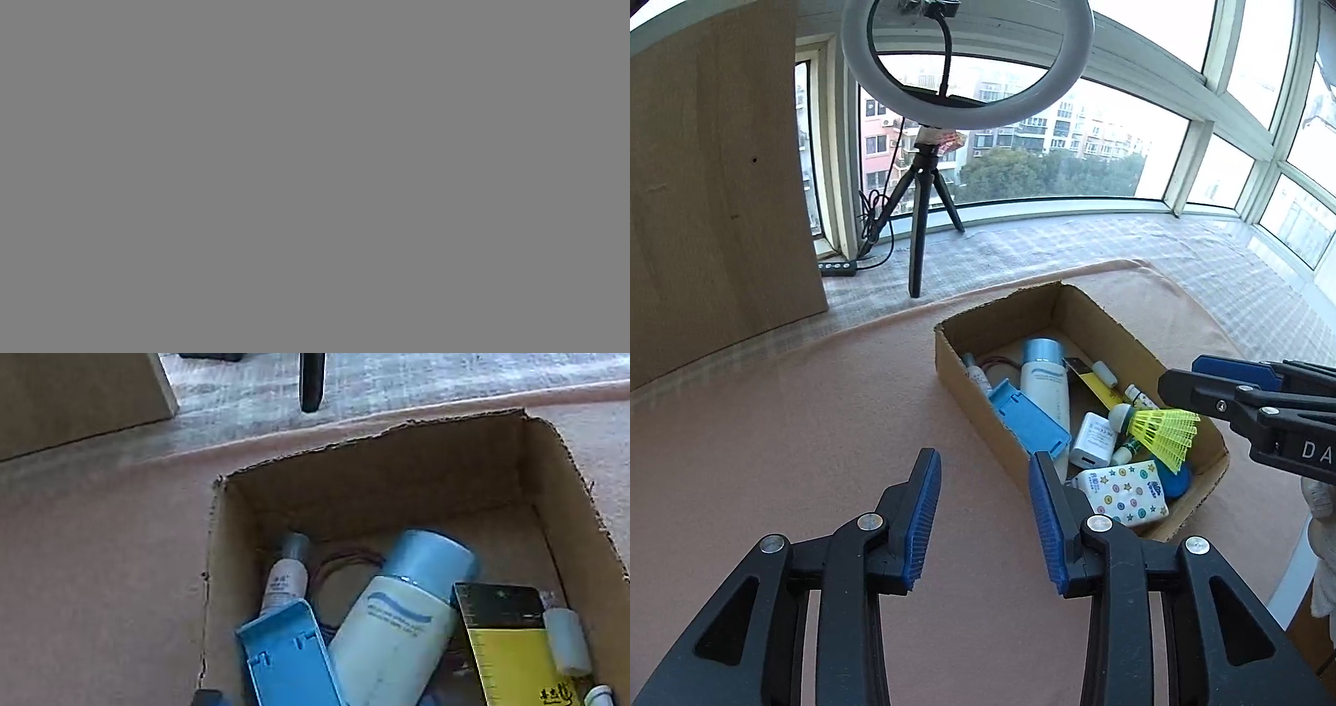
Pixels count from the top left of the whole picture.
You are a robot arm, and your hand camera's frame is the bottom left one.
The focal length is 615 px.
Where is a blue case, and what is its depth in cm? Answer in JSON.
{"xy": [301, 700], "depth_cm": 25.7}
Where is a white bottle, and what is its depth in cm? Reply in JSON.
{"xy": [391, 645], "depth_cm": 26.1}
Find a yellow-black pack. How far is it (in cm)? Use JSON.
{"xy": [520, 676], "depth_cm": 25.3}
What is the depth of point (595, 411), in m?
0.36
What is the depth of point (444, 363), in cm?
42.9
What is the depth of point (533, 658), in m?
0.26
